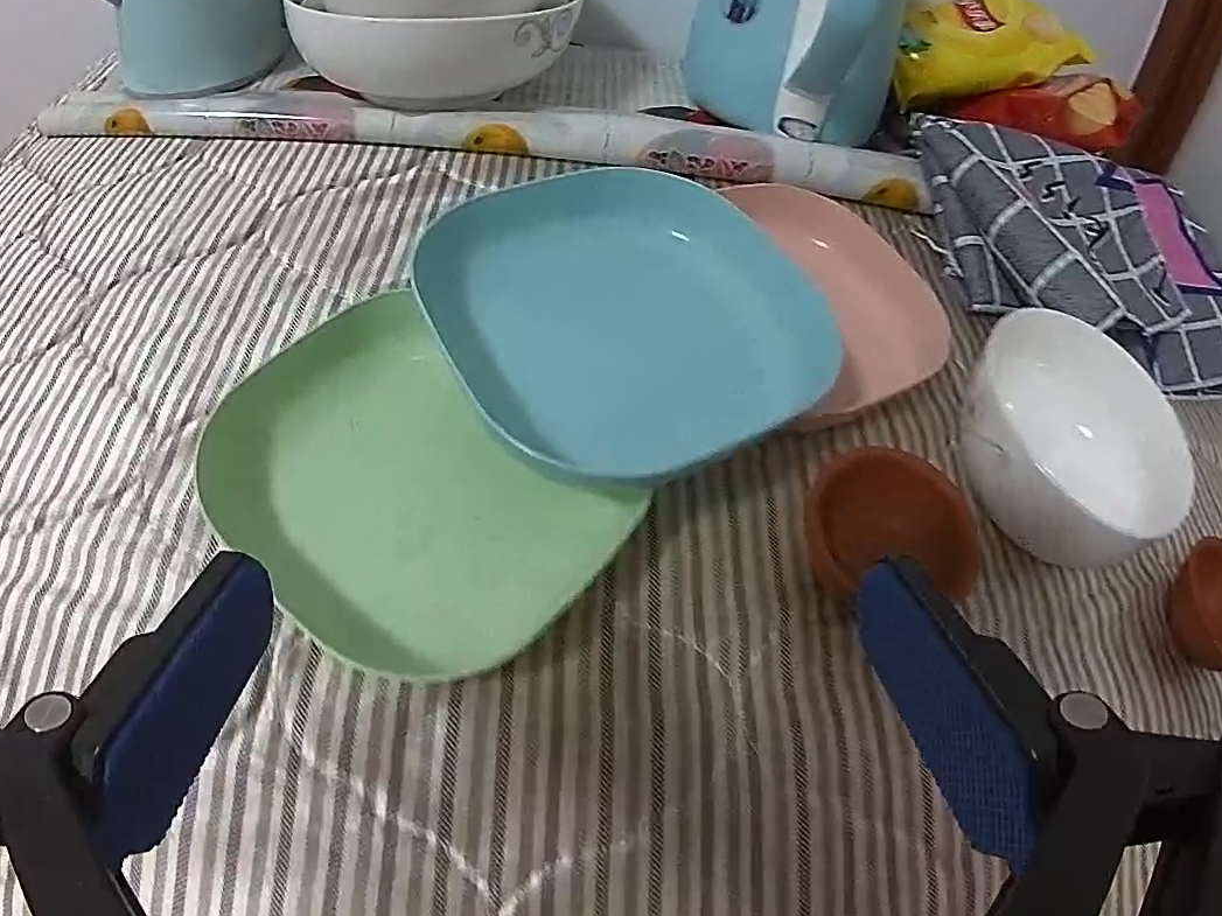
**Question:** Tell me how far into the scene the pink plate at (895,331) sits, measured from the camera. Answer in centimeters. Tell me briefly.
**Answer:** I'd say 33.2 cm.

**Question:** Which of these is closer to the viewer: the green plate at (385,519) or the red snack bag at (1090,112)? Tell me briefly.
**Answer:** The green plate sits closer.

